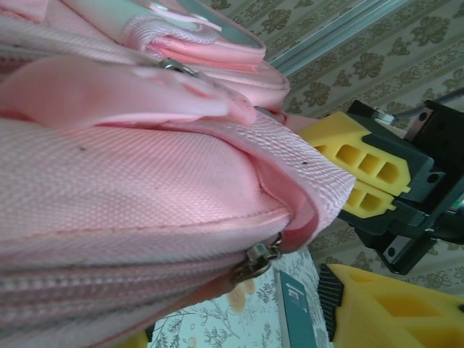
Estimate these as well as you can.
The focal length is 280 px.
Q1. Swinging the camera to the right, is the bag @ (152, 191) lost from view later or earlier than the middle of the current shot?
1. later
2. earlier
A1. 2

Q2. If the bag @ (152, 191) were knocked straight sideways toward the closer of the photo's left and right edges, which edge would it head for, right or left?
1. left
2. right
A2. 1

